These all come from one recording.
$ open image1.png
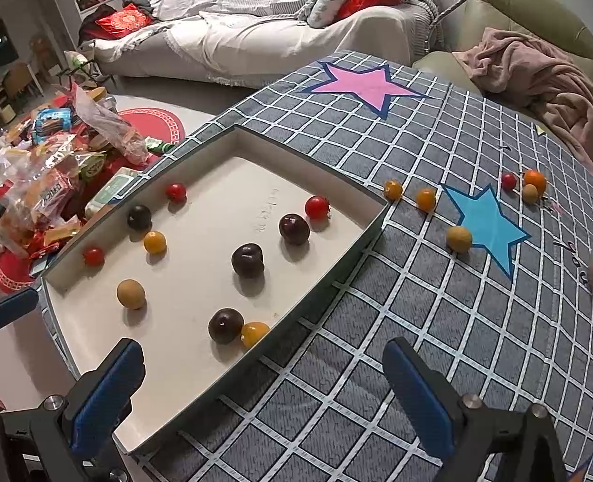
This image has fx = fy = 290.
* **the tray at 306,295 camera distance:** 8in
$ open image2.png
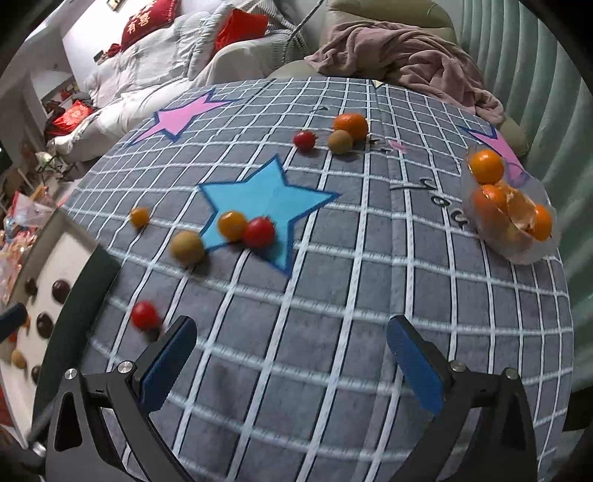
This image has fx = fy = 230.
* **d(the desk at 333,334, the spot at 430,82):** 32in
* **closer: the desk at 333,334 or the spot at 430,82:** The desk at 333,334
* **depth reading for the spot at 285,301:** 6in
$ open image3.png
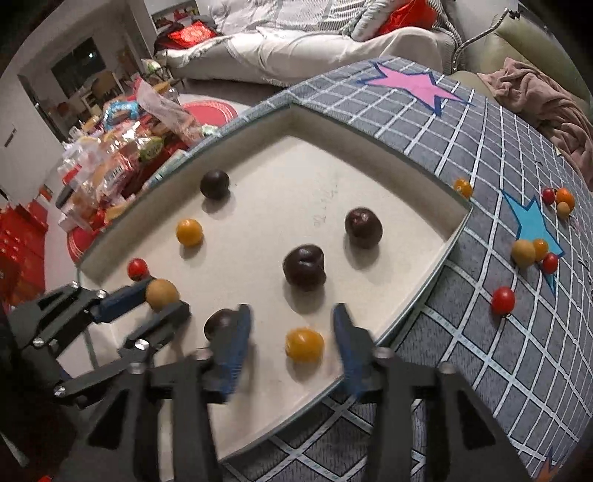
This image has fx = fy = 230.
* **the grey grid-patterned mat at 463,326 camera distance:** 5in
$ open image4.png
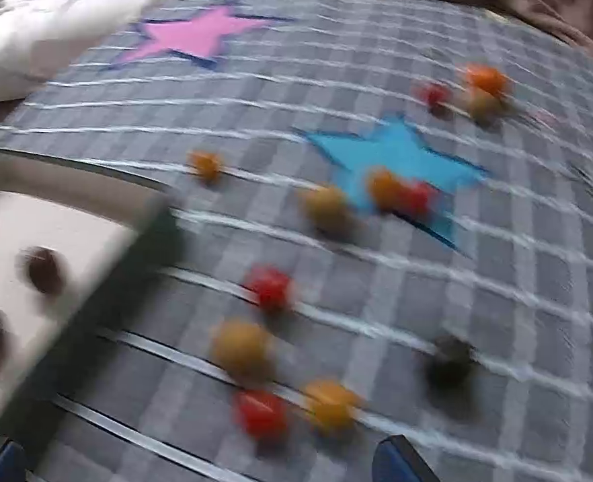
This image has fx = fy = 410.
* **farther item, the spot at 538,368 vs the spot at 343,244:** The spot at 343,244
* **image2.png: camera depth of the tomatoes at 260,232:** 6in
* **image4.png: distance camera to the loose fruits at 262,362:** 7in
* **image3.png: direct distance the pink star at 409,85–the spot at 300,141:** 11in
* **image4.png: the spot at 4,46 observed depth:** 44in
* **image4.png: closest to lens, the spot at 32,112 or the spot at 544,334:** The spot at 544,334
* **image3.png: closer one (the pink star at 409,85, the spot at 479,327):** The spot at 479,327
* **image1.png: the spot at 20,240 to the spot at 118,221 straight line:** 20in
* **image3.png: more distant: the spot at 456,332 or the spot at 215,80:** The spot at 215,80
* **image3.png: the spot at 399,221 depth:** 6in
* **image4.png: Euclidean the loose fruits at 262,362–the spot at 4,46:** 62in
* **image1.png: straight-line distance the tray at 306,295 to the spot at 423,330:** 4in
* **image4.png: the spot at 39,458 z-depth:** 6in
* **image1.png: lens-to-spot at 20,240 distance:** 17in
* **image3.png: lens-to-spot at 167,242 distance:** 7in
